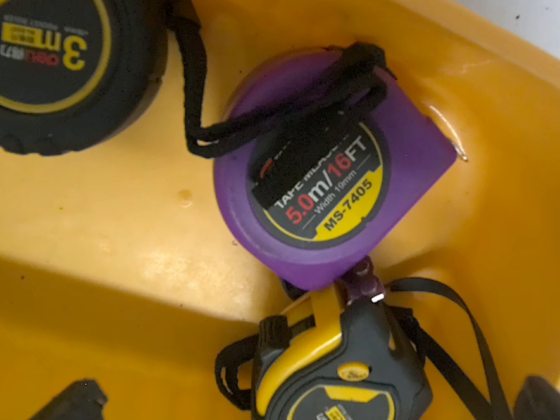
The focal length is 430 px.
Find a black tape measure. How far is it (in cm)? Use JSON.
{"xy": [336, 398], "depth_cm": 14.5}
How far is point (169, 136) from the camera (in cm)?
15.3
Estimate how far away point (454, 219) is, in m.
0.178
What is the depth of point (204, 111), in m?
0.153
